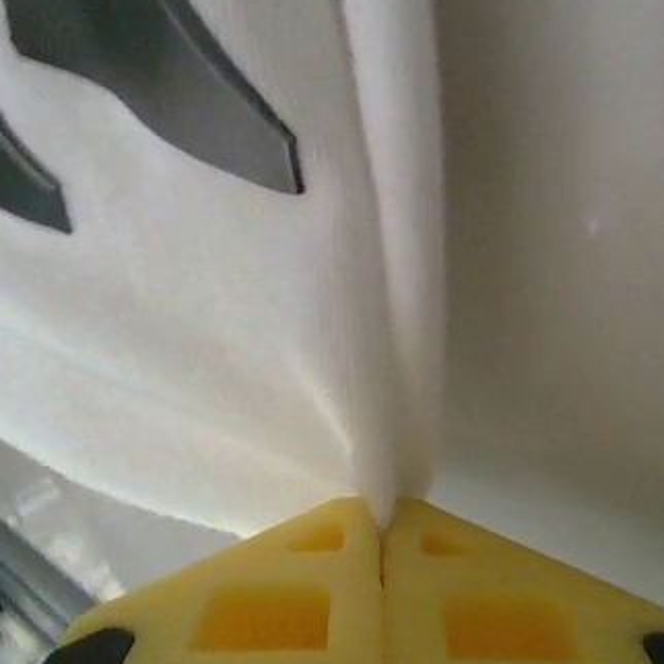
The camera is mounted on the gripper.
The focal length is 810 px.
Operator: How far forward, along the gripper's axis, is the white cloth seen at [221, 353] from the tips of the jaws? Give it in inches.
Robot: 1.0 inches.
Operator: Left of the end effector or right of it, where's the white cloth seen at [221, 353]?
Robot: Left.
